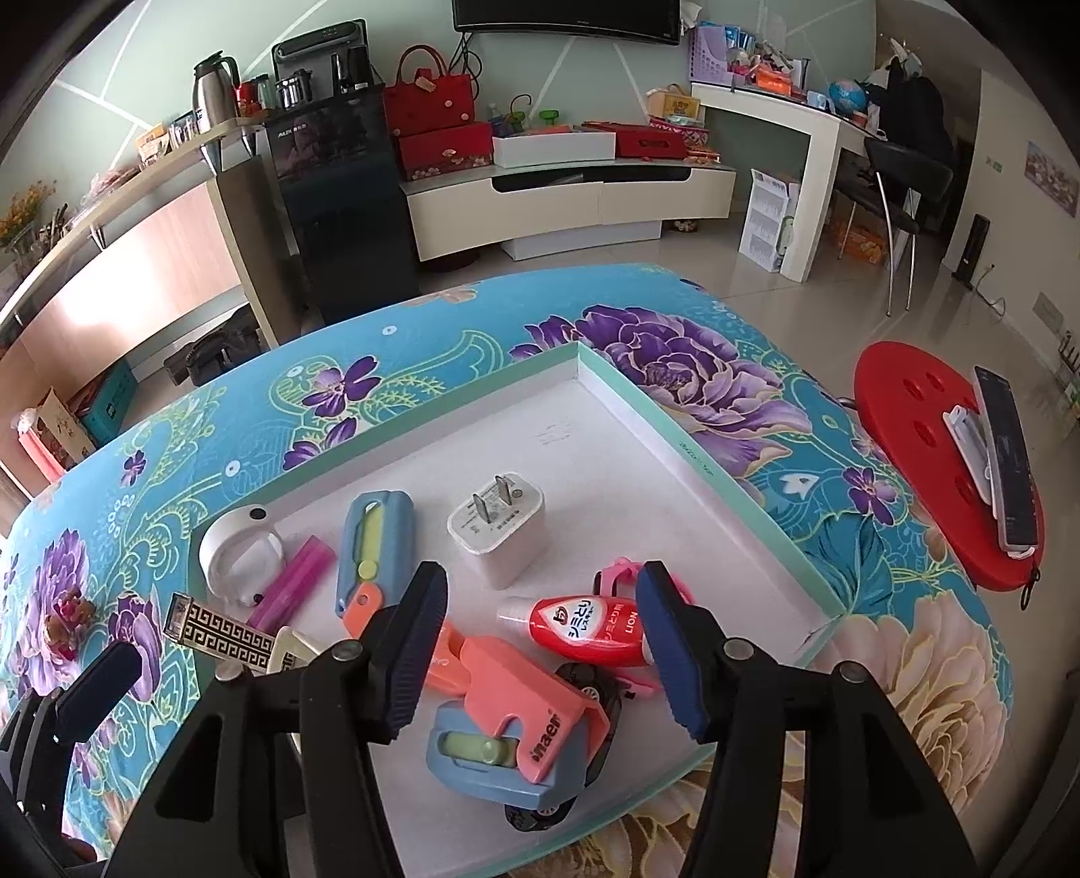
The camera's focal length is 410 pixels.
To approach the blue cutter at <371, 540> from the side facing the red-capped small bottle at <580, 624>, do I come in from the left or right, in the camera view?
Right
After a quarter turn clockwise of the image, which of the white plug charger or the coral cutter at <520, 706> lies closer to the right edge?
The white plug charger
In an unaltered print of this photo, which half, right or left, should you tell a friend to check for the blue cutter at <371, 540>?
Left
If this photo were flipped upside down, would the coral cutter at <520, 706> appear below the blue cutter at <371, 540>?
No
